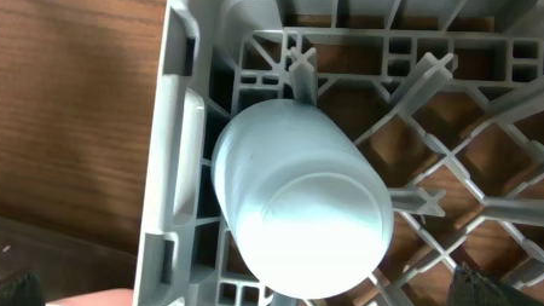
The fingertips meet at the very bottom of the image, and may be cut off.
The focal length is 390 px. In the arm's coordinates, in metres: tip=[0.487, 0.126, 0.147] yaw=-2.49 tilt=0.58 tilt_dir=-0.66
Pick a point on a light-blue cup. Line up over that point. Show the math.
Light-blue cup: at (304, 213)
Going straight down, the gripper lands at: (271, 271)
Gap right in the picture ≈ 0.012 m
Gap up in the picture ≈ 0.021 m
Picture right, in the arm's axes = (cos(yaw), sin(yaw)) = (cos(-2.49), sin(-2.49)) = (-0.795, -0.606)
Picture up, in the arm's axes = (-sin(yaw), cos(yaw)) = (0.606, -0.795)
Move = gap right · picture right + gap up · picture up = 0.012 · (-0.795, -0.606) + 0.021 · (0.606, -0.795) = (0.003, -0.024) m
Target = tip + move = (0.487, 0.126) + (0.003, -0.024) = (0.490, 0.102) m
Distance to move = √(0.003² + (-0.024)²) = 0.024 m
Already lined up (within 0.02 m)? 0.024 ≥ 0.02, so no
